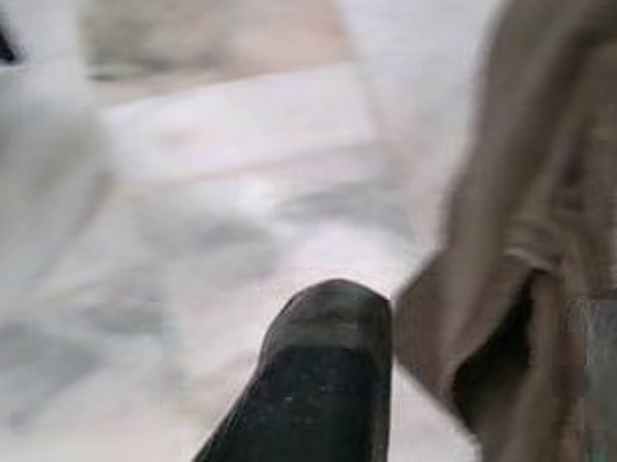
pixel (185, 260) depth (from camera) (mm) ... 901
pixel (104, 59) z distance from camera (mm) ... 1016
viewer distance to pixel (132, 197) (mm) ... 939
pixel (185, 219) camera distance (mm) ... 918
